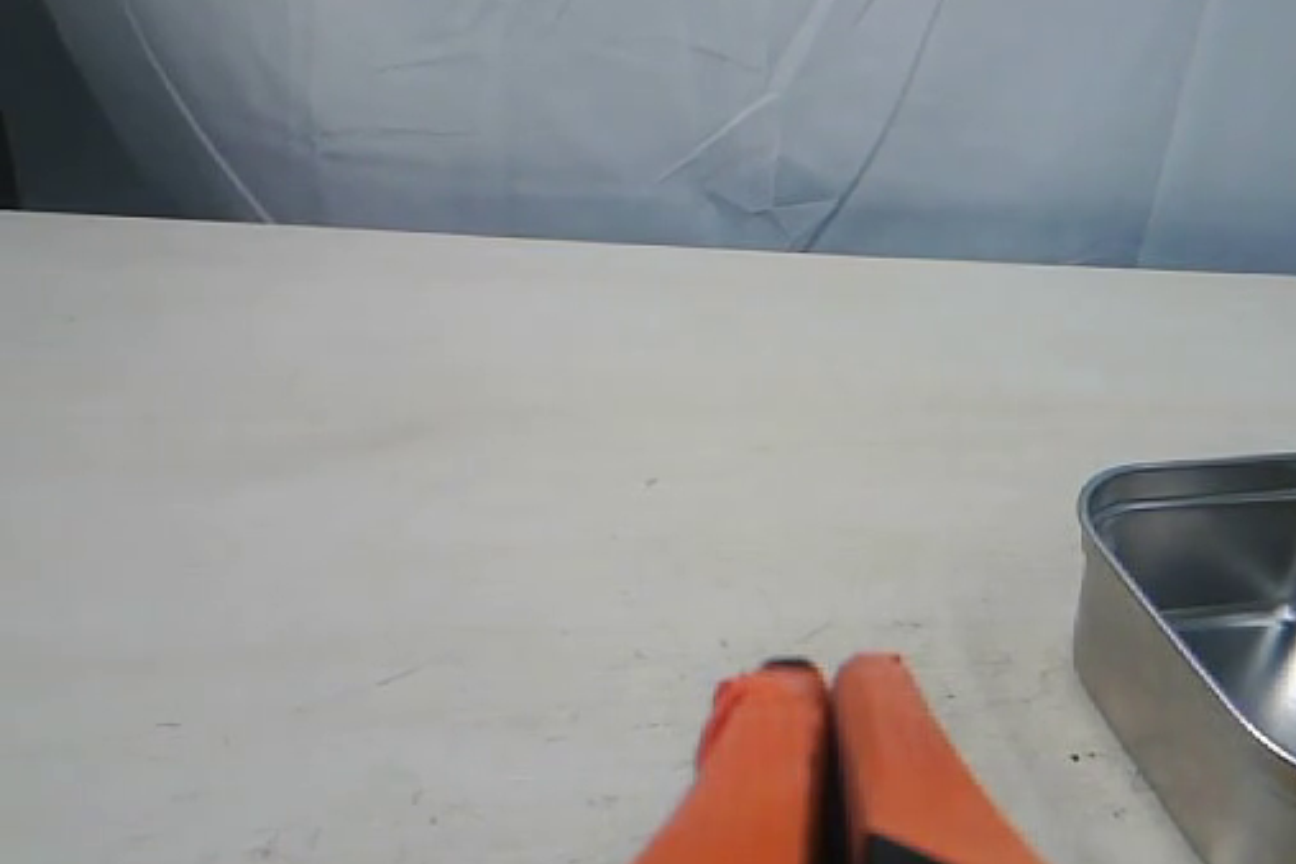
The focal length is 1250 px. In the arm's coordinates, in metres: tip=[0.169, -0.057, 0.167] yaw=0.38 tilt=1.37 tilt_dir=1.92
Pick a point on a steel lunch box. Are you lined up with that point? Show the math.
Steel lunch box: pixel (1279, 814)
Where the gripper would land if it went straight down: below the image
Offset right in the image ~ 0.142 m
Offset up in the image ~ 0.133 m
Image right, in the arm's axes = (cos(yaw), sin(yaw)) = (cos(0.38), sin(0.38)) = (0.929, 0.371)
Image up, in the arm's axes = (-sin(yaw), cos(yaw)) = (-0.371, 0.929)
Move = offset right * image right + offset up * image up = 0.142 * (0.929, 0.371) + 0.133 * (-0.371, 0.929) = (0.083, 0.176) m
Goal = tip + move = (0.169, -0.057) + (0.083, 0.176) = (0.252, 0.119) m
Length of the move = sqrt(0.083**2 + 0.176**2) = 0.195 m
Lined up (within 0.02 m)? 0.195 >= 0.02, so no
